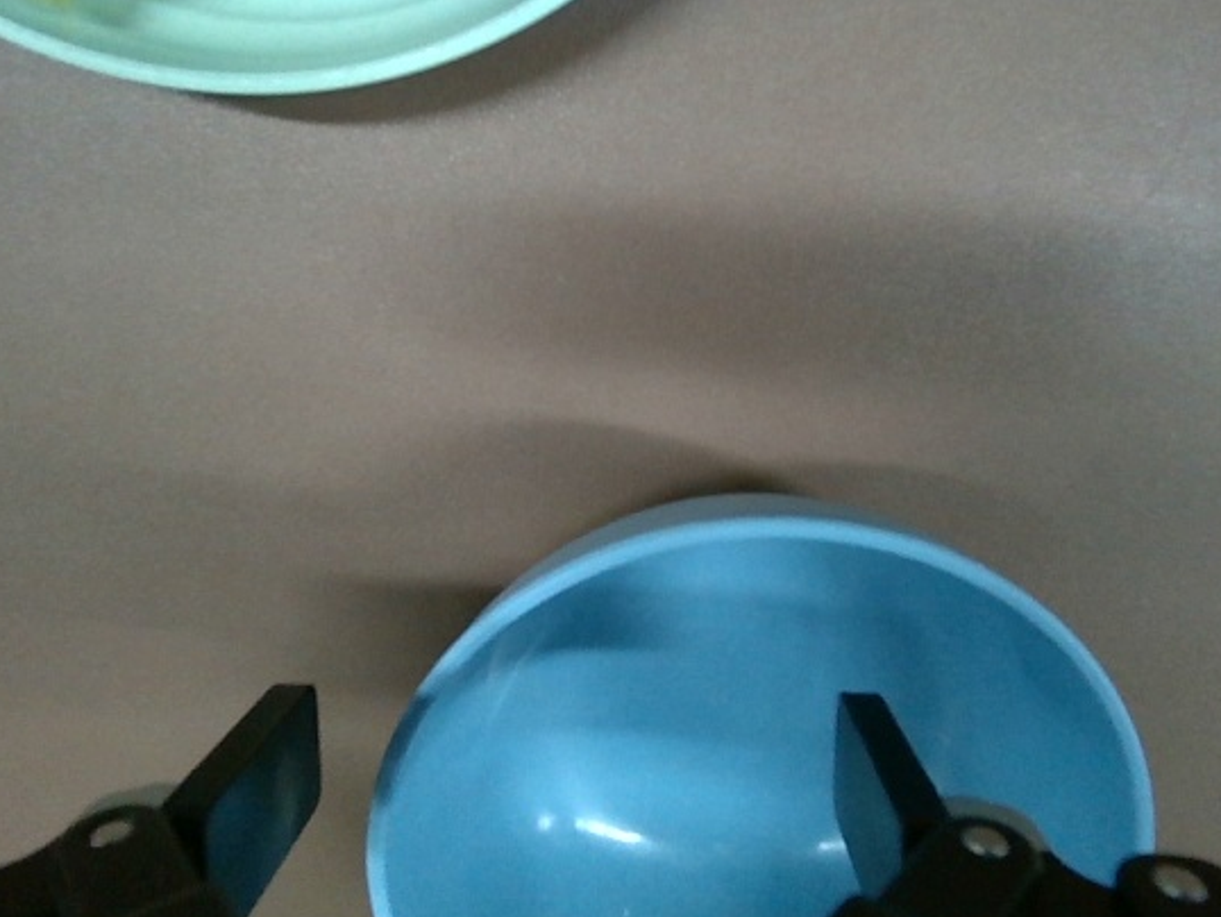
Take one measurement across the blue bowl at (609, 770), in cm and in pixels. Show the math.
True span ≈ 11.9 cm
Edge pixels: (402, 719), (1129, 719)
Apparent span = 1129 - 402 = 727 px
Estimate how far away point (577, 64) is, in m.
0.168
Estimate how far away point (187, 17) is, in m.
0.156
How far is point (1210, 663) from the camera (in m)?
0.200
